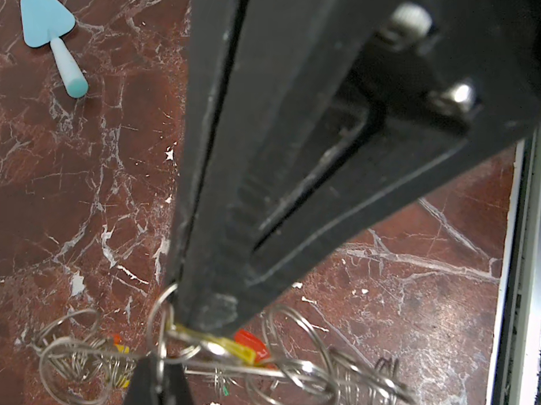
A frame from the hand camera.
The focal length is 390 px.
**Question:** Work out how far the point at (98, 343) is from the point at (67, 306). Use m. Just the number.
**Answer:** 0.045

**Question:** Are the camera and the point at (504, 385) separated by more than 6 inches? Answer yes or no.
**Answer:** yes

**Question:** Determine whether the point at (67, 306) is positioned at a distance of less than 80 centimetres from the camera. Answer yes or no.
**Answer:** yes

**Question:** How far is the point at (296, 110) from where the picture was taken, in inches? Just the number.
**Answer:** 2.5

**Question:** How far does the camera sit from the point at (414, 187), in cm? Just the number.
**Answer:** 9.2

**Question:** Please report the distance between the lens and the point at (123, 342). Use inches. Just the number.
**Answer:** 13.3

